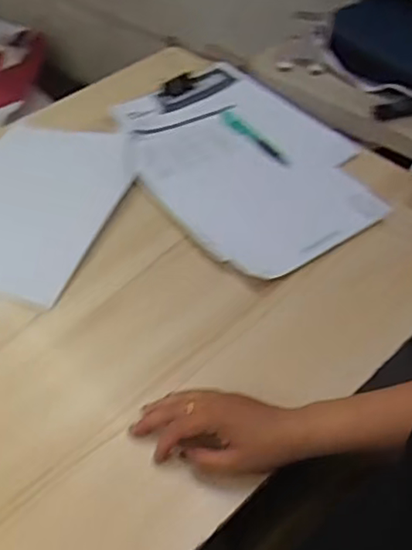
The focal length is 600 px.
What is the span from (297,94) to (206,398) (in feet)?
1.69

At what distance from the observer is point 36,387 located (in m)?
0.58

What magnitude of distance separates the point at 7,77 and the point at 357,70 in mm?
1739

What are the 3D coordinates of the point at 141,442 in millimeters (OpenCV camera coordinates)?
(-59, 155, 544)

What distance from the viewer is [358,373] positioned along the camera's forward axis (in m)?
0.61

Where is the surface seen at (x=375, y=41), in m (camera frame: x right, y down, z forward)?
(0.231, -0.316, 0.878)

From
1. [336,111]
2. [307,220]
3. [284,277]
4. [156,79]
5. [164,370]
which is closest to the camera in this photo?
[164,370]

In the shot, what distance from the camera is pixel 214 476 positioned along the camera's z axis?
51.3 cm

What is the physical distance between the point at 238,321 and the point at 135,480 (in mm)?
208

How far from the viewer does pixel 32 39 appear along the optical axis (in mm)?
2424

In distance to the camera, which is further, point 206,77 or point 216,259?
point 206,77

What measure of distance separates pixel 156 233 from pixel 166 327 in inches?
5.39

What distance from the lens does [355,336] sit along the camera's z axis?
2.100ft

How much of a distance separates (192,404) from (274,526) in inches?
4.98

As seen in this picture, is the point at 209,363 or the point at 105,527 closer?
the point at 105,527

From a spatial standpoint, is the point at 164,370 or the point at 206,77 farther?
the point at 206,77

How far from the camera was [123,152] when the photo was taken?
0.79 m

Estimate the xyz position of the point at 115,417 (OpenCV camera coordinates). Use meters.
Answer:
(-0.087, 0.137, 0.565)

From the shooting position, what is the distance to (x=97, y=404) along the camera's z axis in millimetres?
573

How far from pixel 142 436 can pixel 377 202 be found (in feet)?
1.41

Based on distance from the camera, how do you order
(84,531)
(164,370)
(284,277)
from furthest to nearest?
(284,277), (164,370), (84,531)

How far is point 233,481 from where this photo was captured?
0.52 m

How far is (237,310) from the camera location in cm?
65.8
